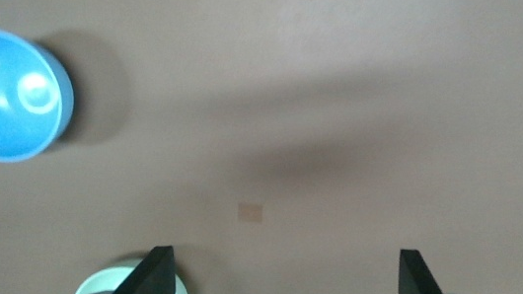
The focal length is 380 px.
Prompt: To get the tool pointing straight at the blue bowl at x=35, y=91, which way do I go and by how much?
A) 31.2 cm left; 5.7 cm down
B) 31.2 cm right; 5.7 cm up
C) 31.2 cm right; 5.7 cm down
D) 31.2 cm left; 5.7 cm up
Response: D

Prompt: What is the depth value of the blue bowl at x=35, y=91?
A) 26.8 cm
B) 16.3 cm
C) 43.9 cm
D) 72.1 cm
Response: C

